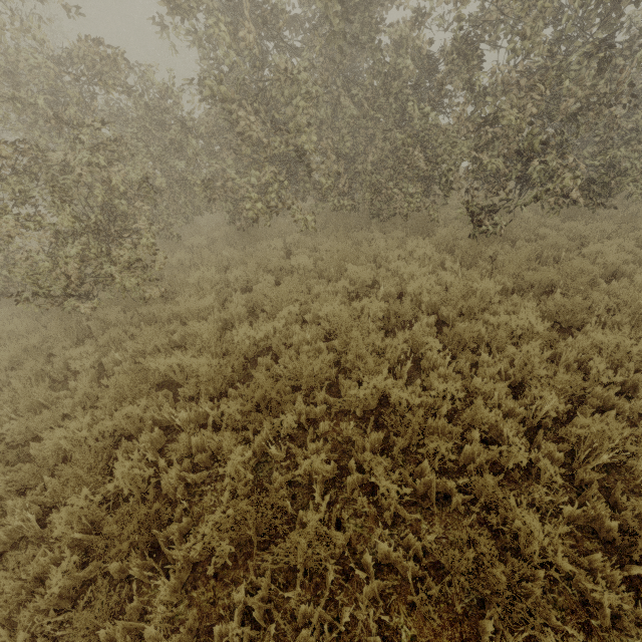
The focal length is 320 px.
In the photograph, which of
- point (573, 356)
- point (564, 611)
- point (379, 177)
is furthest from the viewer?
point (379, 177)

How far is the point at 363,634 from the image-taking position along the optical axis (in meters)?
2.89

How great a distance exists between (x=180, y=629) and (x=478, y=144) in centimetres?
928

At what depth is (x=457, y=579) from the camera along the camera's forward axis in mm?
3145

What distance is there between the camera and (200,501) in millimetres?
3947

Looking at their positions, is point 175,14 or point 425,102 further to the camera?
point 425,102

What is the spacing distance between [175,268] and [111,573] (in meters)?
7.00

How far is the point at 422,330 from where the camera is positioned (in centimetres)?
575

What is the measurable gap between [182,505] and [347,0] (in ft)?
31.7

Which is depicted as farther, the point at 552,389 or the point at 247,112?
the point at 247,112

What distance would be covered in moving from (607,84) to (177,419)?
932cm

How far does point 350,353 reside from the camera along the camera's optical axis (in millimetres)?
5406

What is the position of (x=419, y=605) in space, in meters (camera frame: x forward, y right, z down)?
(2.97, 0.91, 2.63)

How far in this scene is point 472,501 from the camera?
12.1ft

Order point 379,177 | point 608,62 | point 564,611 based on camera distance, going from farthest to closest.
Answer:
1. point 379,177
2. point 608,62
3. point 564,611

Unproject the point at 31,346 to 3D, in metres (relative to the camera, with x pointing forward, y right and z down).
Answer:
(5.87, -5.29, 0.47)

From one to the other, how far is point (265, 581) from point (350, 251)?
6804mm

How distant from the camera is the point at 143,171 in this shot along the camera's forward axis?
25.1 ft

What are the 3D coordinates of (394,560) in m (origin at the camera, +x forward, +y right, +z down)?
(3.19, 0.73, 2.38)

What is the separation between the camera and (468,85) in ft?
22.4

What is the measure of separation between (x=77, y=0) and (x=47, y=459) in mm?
25506

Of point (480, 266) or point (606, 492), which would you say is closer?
point (606, 492)

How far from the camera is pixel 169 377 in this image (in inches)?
214
